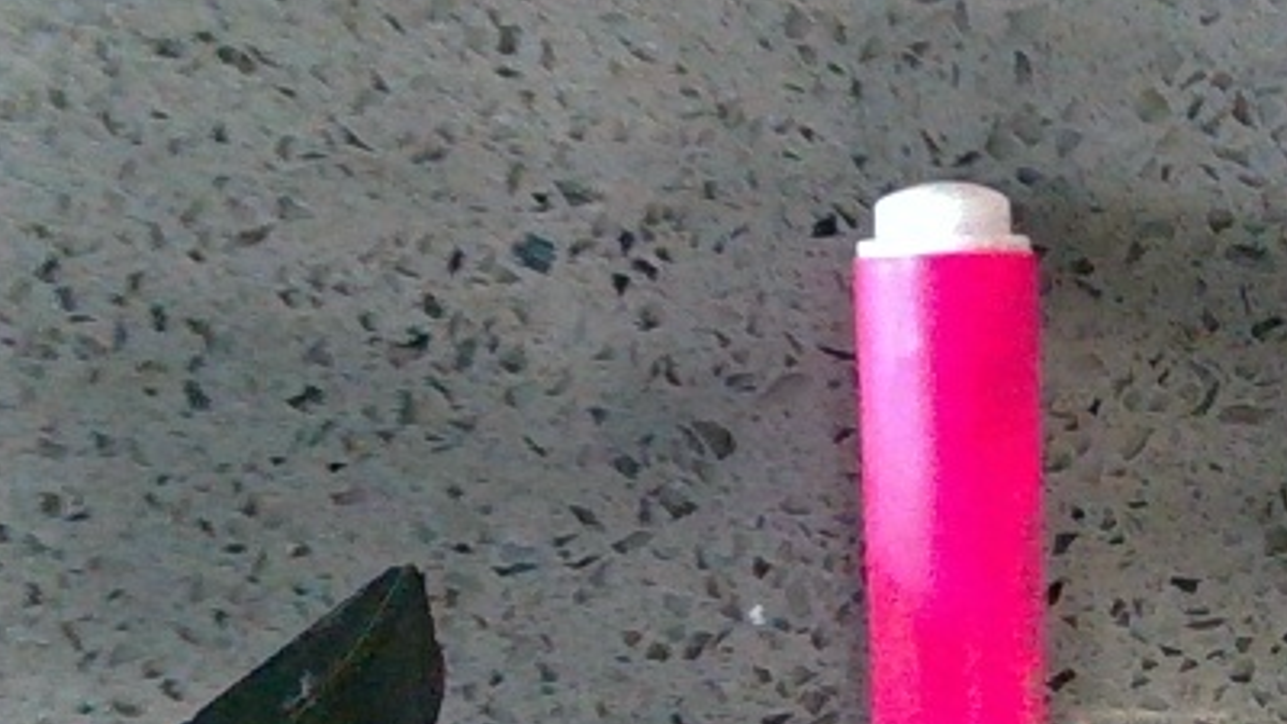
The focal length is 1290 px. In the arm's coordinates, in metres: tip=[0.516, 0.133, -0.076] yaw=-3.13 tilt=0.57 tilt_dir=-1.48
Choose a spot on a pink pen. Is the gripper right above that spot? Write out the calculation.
Pink pen: at (944, 275)
Spot straight below the gripper: (933, 602)
Gap right in the picture ~ 0.000 m
Gap up in the picture ~ 0.027 m
Picture right, in the arm's axes = (cos(yaw), sin(yaw)) = (cos(-3.13), sin(-3.13)) = (-1.000, -0.012)
Picture up, in the arm's axes = (-sin(yaw), cos(yaw)) = (0.012, -1.000)
Move = gap right * picture right + gap up * picture up = 0.000 * (-1.000, -0.012) + 0.027 * (0.012, -1.000) = (0.000, -0.027) m
Goal = tip + move = (0.516, 0.133) + (0.000, -0.027) = (0.516, 0.106) m
Distance to move = sqrt(0.000**2 + (-0.027)**2) = 0.027 m
Lined up (within 0.02 m)? 0.027 >= 0.02, so no
